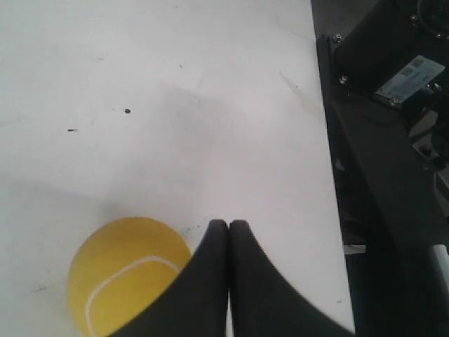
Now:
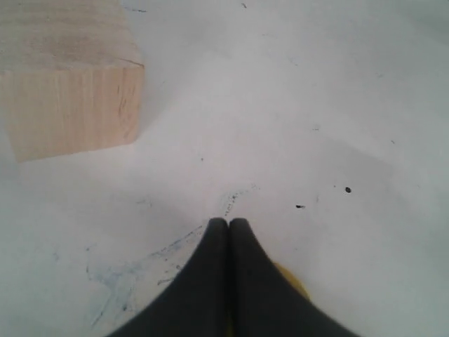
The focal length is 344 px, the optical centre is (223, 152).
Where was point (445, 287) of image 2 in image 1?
[208, 178]
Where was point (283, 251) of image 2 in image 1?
[48, 170]
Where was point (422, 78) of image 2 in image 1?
[218, 10]
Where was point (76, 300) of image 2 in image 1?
out of view
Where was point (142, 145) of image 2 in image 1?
out of view
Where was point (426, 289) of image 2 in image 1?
[189, 182]
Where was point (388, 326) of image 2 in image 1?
[148, 214]
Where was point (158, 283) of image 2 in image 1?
out of view
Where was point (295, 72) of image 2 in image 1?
[82, 7]
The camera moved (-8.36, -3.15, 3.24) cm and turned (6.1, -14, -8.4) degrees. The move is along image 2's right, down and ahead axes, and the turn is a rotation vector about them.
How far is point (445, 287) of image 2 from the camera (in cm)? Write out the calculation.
Same point in image 1: (208, 178)
Lens distortion: small
Corrected for the turn = (208, 178) rotated by (-6.1, 14, 8.4) degrees = (287, 220)
Disparity in x = 287 - 445 = -158 px
Pixels from centre = 287 - 223 = 64 px
Depth = (focal length * move right - pixels from centre * move ahead) / disparity = (344 * (-8.36) - 64 * 3.24) / (-158) = (-2875.84 - 207.36) / (-158) = -3083.2 / (-158) = 19.5 cm
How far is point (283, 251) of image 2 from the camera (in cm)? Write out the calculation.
Same point in image 1: (48, 170)
Lens distortion: small
Corrected for the turn = (48, 170) rotated by (-6.1, 14, 8.4) degrees = (140, 186)
Disparity in x = 140 - 283 = -143 px
Pixels from centre = 140 - 223 = -83 px
Depth = (focal length * move right - pixels from centre * move ahead) / disparity = (344 * (-8.36) - (-83) * 3.24) / (-143) = (-2875.84 - (-268.92)) / (-143) = -2606.92 / (-143) = 18.2 cm
